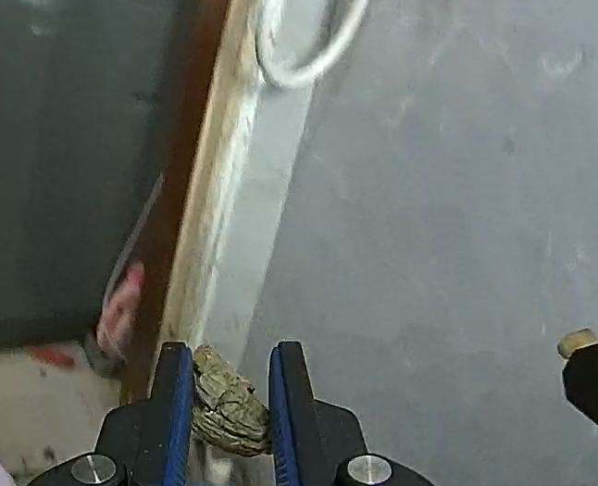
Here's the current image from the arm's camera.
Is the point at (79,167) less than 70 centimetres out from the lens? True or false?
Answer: False
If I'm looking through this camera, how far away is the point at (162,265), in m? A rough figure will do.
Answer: The point at (162,265) sits about 0.96 metres away.
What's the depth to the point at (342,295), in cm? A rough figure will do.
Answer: Its depth is about 86 centimetres.
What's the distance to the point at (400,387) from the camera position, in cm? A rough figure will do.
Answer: Estimated at 77 centimetres.
